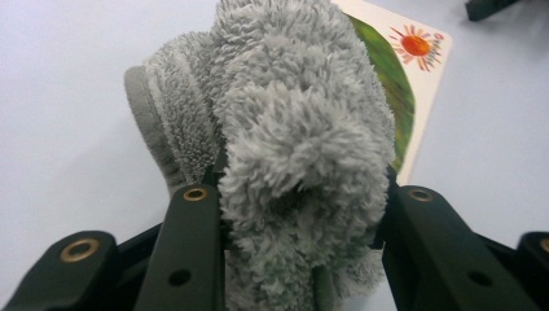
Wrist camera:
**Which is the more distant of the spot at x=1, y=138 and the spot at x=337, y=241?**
the spot at x=1, y=138

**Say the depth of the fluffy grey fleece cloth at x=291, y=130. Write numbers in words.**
seven centimetres

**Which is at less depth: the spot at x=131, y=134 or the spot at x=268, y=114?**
the spot at x=268, y=114

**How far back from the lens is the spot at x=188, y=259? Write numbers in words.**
five centimetres

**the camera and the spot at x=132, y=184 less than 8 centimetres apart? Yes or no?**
no

